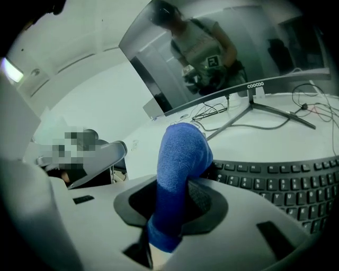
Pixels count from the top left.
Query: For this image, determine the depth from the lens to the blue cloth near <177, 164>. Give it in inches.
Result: Its depth is about 3.2 in.
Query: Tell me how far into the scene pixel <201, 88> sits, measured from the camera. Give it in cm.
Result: I'd estimate 19.3 cm.
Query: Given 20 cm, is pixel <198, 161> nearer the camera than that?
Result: yep
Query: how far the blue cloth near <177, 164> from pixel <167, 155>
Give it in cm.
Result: roughly 1.5 cm
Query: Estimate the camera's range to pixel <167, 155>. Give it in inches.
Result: It's roughly 3.5 in from the lens.
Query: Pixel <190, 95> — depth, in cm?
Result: 22.1 cm.
